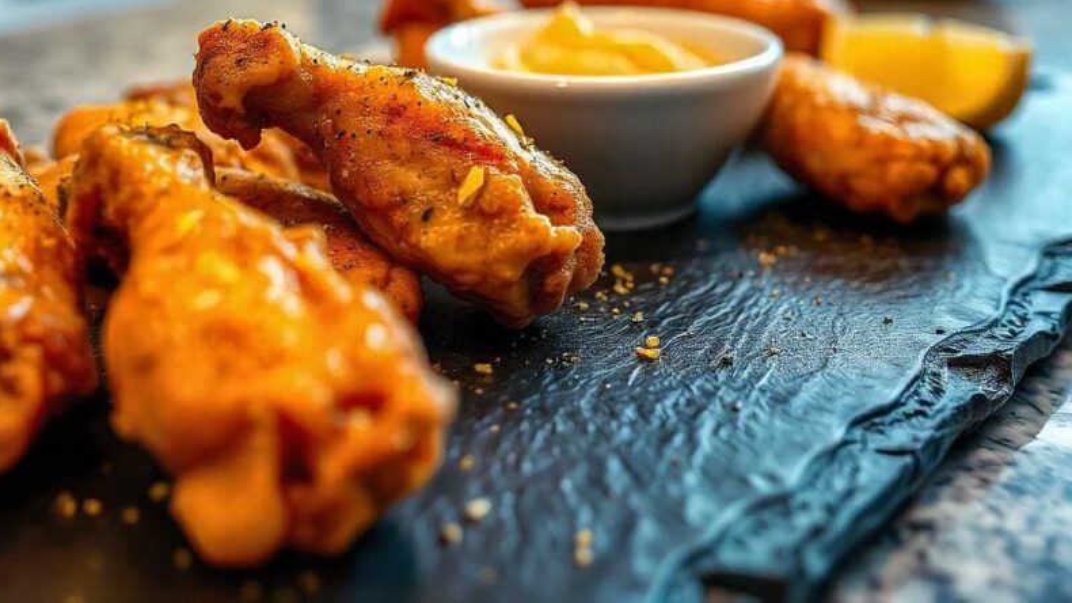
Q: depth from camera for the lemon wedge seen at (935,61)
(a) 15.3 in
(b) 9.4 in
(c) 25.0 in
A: c
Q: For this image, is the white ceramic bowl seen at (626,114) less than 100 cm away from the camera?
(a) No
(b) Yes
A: b
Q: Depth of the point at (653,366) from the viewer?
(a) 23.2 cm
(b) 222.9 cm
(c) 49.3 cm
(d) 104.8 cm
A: c
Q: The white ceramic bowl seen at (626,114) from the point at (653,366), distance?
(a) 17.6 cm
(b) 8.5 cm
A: b
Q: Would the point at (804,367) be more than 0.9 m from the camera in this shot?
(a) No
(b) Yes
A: a
